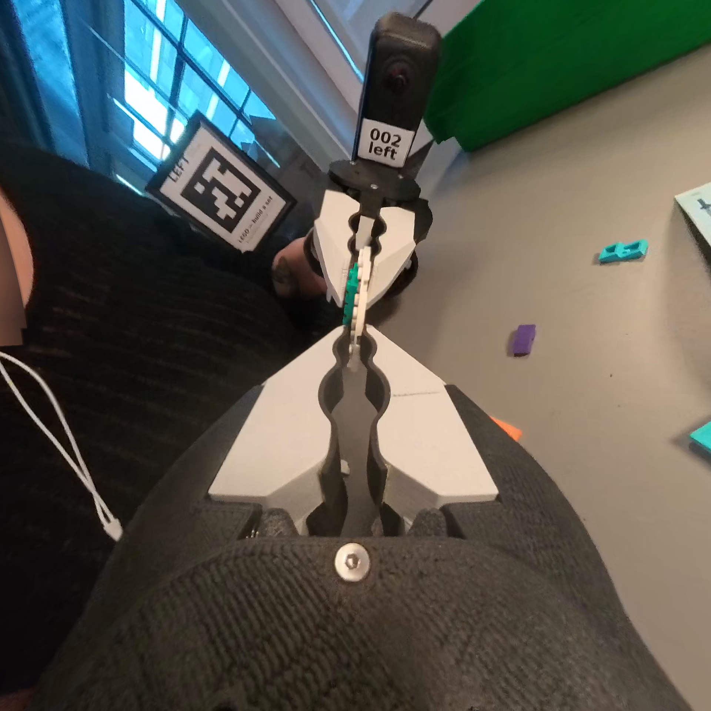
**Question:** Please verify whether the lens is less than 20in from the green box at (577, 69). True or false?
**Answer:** true

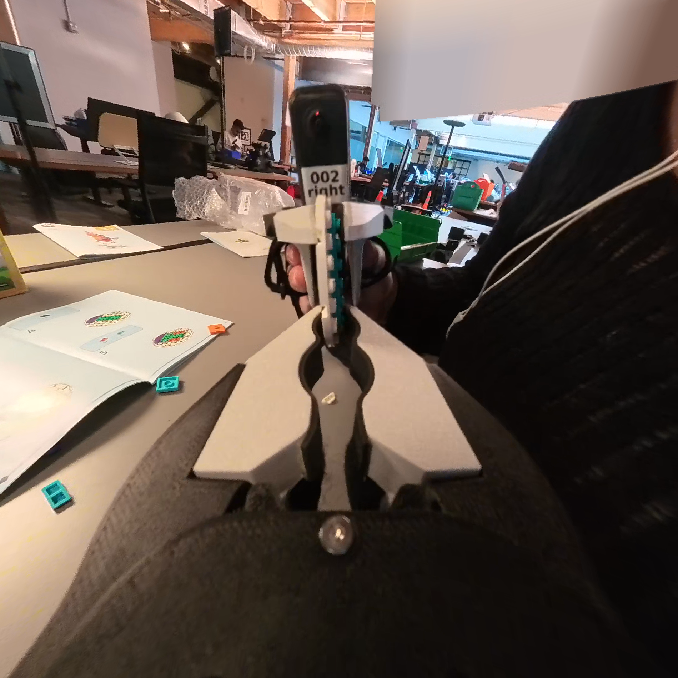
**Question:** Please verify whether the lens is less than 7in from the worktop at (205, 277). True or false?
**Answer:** false

